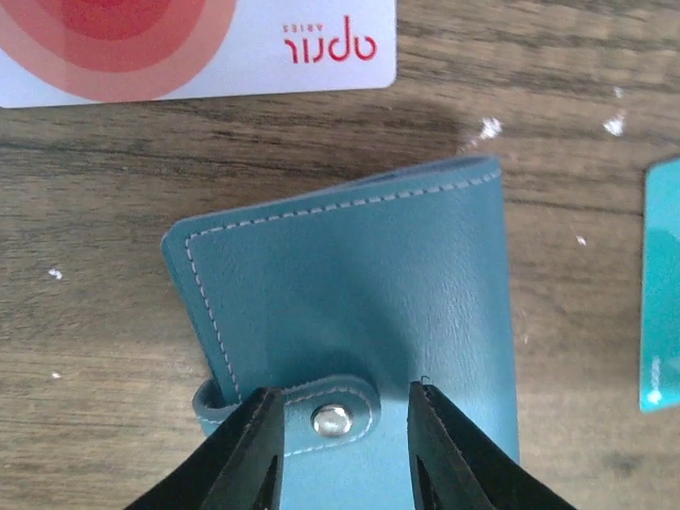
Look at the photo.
Tell me the distance between the camera and the spot at column 268, row 432. Reply in plain English.
Roughly 0.079 metres from the viewpoint.
Tell me the distance between the camera and the spot at column 226, row 123. Reply in plain English.
Roughly 0.093 metres from the viewpoint.
Tell me the distance between the camera and the spot at column 16, row 328. Reply in plain English.
Roughly 0.104 metres from the viewpoint.
